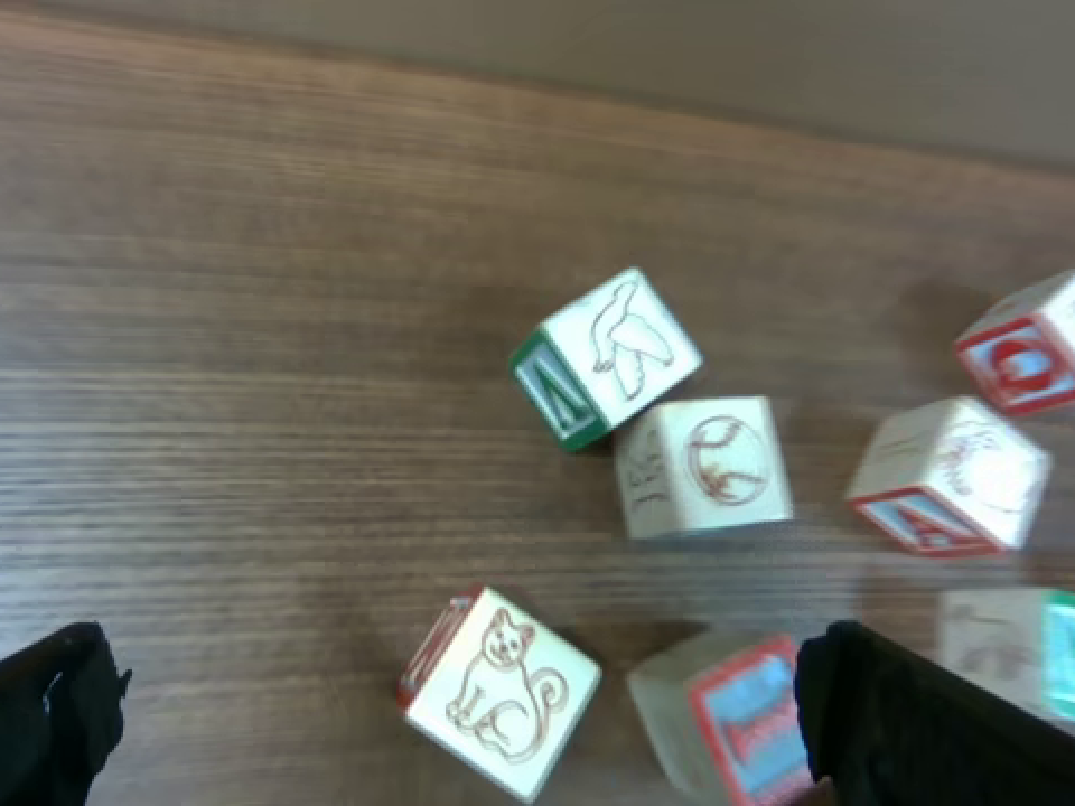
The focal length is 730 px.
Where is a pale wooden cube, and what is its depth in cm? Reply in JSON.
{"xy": [500, 681], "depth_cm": 14.8}
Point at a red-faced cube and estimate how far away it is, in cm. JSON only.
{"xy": [1053, 345], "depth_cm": 20.6}
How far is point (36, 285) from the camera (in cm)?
18.0
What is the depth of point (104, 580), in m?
0.165
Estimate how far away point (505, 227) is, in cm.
21.4
